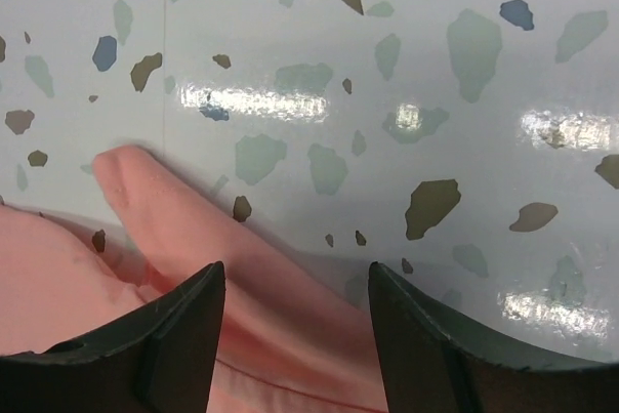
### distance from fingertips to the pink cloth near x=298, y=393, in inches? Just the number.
2.0

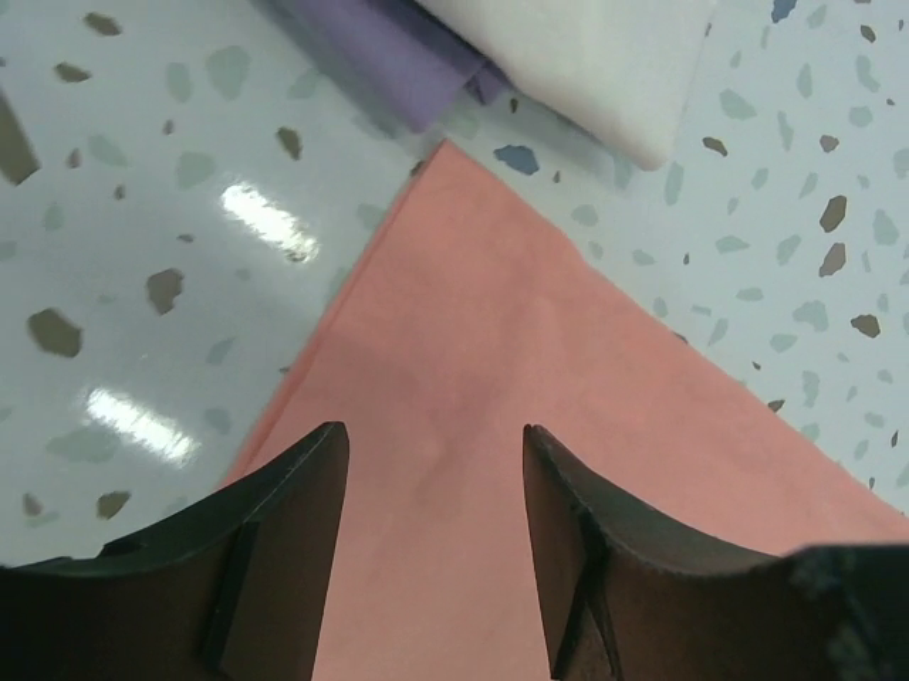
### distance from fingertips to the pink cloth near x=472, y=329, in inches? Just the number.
3.3

